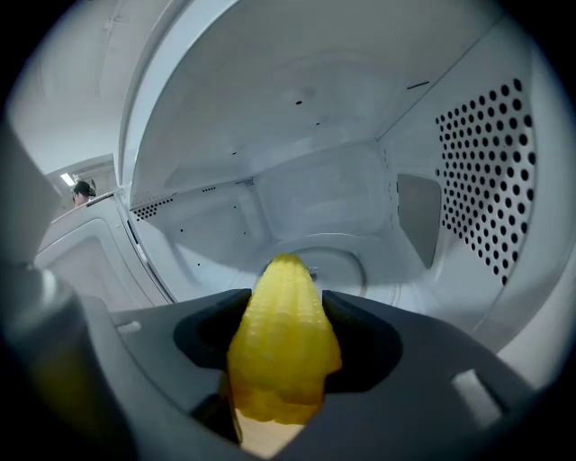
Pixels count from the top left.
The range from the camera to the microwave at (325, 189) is twenty-six centimetres.
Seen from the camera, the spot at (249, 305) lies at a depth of eight centimetres.
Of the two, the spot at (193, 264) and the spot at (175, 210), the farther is the spot at (193, 264).
